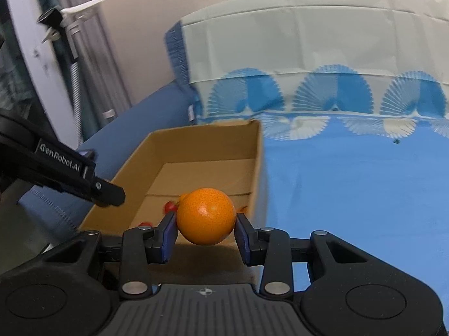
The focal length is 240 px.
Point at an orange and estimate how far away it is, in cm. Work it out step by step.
Location: (206, 215)
Opposite edges: (176, 216), (235, 216)
Size in the image = 235 − 176 = 59 px
Physical size ≈ 3.3 cm
Depth = focal length × physical size / size in the image = 240 × 3.3 / 59 = 13.4 cm
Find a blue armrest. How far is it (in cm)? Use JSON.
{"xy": [58, 212], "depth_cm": 40.3}
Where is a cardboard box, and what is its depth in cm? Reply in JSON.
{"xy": [173, 162], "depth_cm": 65.9}
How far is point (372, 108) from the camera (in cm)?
62.5
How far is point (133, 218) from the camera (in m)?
0.507
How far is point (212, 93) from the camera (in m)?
0.818
